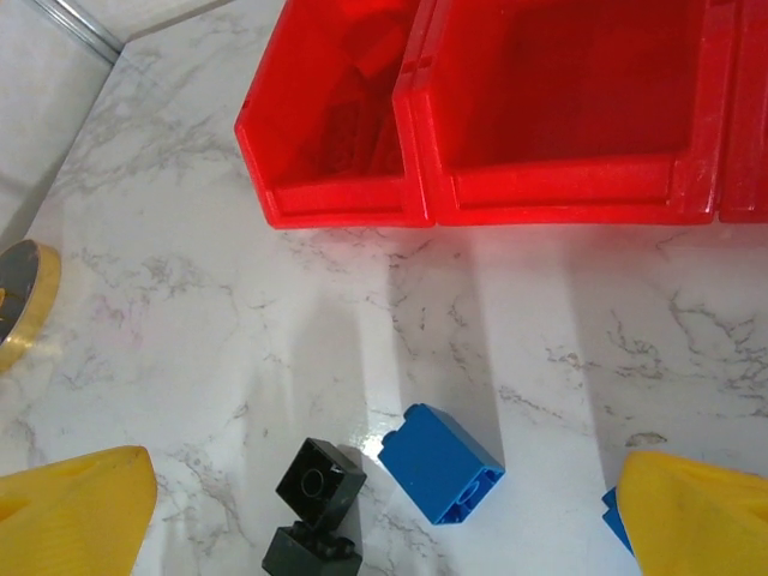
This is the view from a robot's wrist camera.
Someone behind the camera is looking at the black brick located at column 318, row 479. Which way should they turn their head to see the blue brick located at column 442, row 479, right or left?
right

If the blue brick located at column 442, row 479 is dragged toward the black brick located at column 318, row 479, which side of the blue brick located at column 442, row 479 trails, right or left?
right

